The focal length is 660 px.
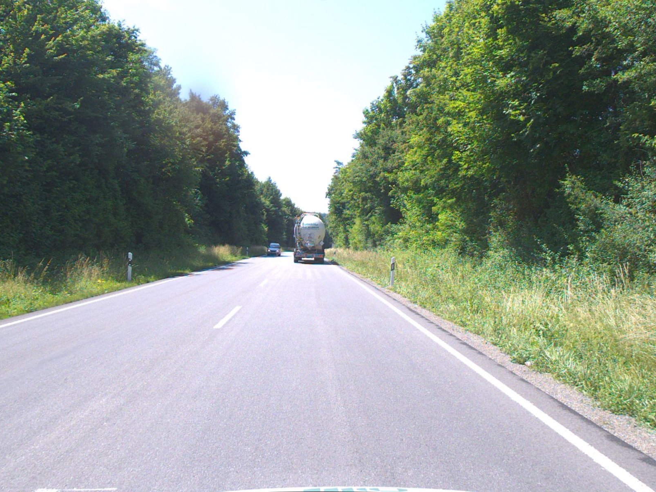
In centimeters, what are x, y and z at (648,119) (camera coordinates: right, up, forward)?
(730, 275, 1517)

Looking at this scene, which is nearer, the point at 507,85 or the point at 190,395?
the point at 190,395

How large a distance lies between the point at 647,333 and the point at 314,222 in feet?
150

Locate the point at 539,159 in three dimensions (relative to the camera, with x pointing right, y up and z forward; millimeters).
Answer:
(6061, 2353, 19019)

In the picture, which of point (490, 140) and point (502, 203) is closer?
point (490, 140)

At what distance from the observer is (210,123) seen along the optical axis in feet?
256

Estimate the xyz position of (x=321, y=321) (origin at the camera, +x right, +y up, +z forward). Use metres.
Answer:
(-0.13, -1.43, 13.15)

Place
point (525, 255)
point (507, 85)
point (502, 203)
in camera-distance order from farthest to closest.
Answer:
point (502, 203), point (525, 255), point (507, 85)

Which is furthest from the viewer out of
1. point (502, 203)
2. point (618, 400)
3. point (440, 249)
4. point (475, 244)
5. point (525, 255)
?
point (440, 249)

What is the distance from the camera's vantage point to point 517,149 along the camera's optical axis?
67.9 feet

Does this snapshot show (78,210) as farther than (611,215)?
Yes

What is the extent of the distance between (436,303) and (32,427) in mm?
12289

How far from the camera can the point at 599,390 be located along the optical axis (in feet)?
23.6

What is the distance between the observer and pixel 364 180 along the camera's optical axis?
5859cm

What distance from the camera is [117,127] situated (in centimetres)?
3236

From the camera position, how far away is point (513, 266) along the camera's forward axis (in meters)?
20.2

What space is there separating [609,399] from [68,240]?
26.0 m

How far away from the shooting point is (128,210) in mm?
39277

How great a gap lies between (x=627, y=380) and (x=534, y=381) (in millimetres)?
952

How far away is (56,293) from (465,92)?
15.7 meters

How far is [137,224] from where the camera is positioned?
40.7 meters

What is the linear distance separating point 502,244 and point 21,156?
60.4 ft

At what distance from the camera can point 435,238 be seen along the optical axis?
118ft
